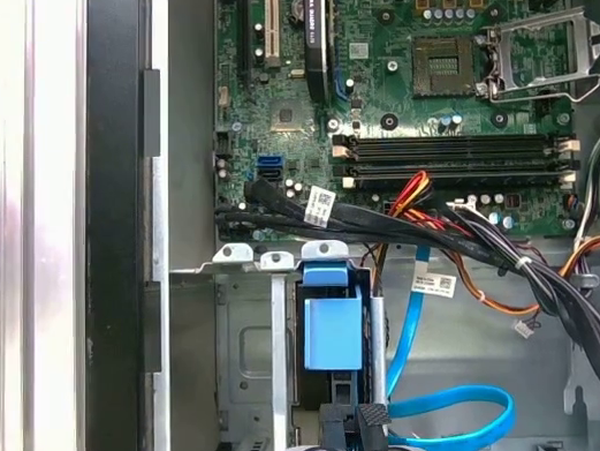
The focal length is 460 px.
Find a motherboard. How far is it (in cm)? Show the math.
Position in the image: (352, 70)
Edge pixels: (217, 102), (570, 102)
Span in the image = 570 - 217 = 353 px
Actual span ≈ 24.2 cm
Distance from the camera = focal length × actual span / span in the image = 460 × 24.2 / 353 = 31.5 cm
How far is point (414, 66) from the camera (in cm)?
31.5
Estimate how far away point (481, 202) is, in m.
0.300
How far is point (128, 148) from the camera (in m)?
0.157
